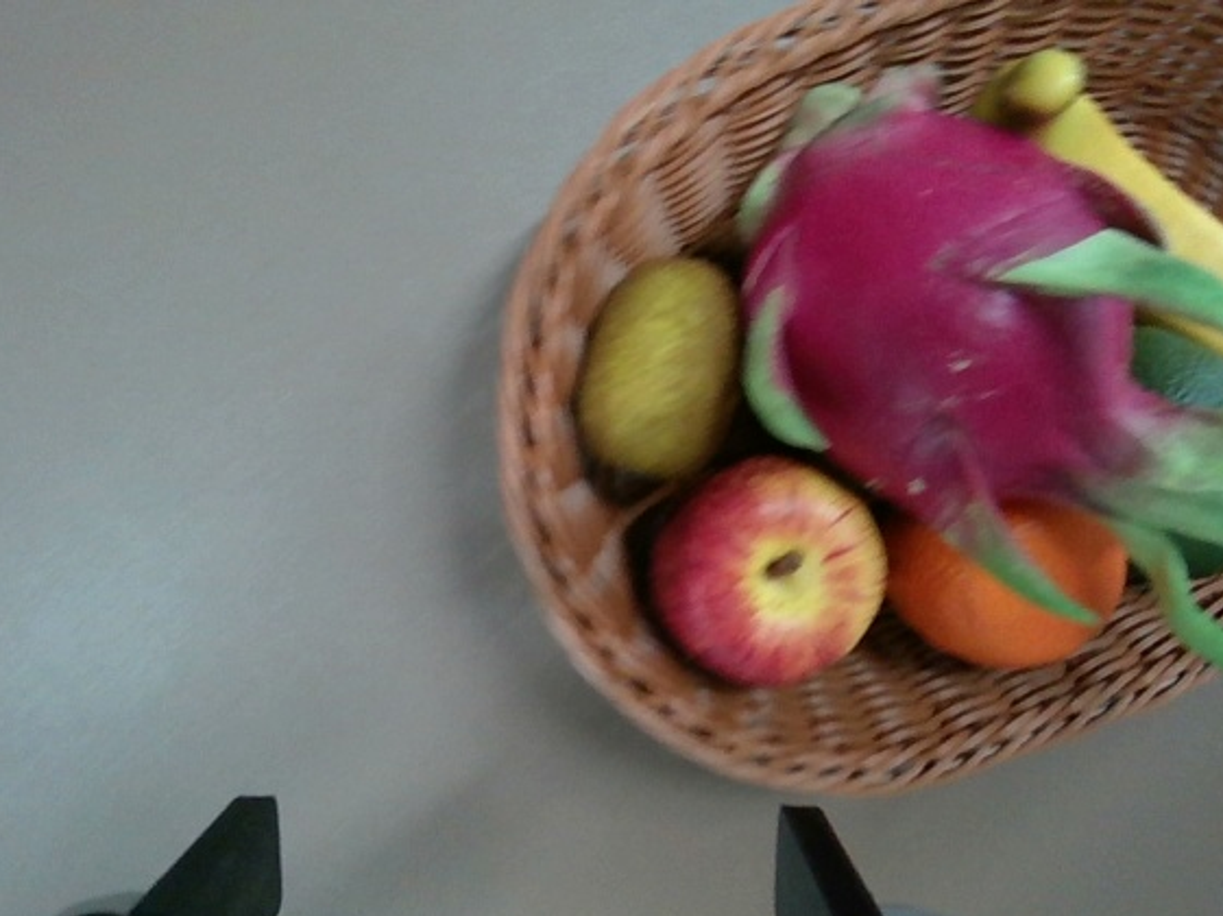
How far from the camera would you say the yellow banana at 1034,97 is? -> The yellow banana at 1034,97 sits about 22.2 cm away.
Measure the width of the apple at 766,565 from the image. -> Something like 6.9 cm.
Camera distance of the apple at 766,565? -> 25.7 cm from the camera.
